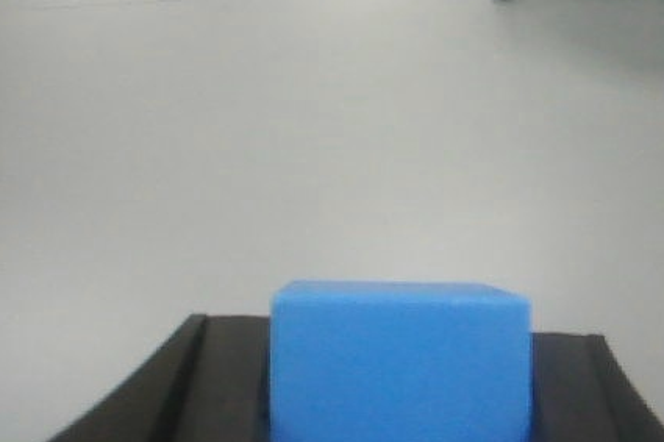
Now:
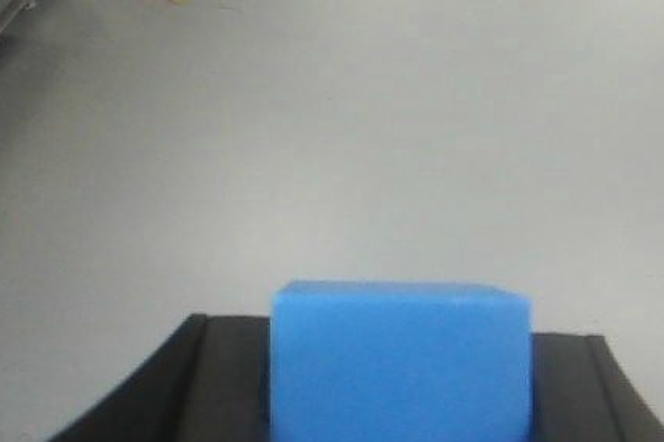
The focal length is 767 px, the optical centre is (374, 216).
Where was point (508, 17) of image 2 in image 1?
[176, 41]
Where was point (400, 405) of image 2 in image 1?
moved
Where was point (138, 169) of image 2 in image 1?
out of view
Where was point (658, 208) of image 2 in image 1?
[356, 193]
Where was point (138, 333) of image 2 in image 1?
out of view
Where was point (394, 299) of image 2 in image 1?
moved
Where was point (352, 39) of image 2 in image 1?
[12, 103]
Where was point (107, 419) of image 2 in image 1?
on the gripper
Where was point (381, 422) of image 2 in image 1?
moved
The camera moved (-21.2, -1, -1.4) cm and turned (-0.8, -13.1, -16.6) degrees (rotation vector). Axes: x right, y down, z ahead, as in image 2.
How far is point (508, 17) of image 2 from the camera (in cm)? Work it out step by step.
Match in image 1: (176, 41)
Lens distortion: small
Corrected for the turn = (176, 41) rotated by (0.8, 13.1, 16.6) degrees = (411, 11)
Shift in x = 411 - 508 = -97 px
Pixels from centre = 411 - 374 = 37 px
Depth = (focal length * move right - pixels from centre * move ahead) / shift = (767 * (-21.2) - 37 * (-1.4)) / (-97) = (-16260.4 - (-51.8)) / (-97) = -16208.6 / (-97) = 167.1 cm
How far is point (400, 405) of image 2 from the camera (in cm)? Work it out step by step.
Match in image 1: it moved, so can't triangulate
Depth ~ 12.0 cm
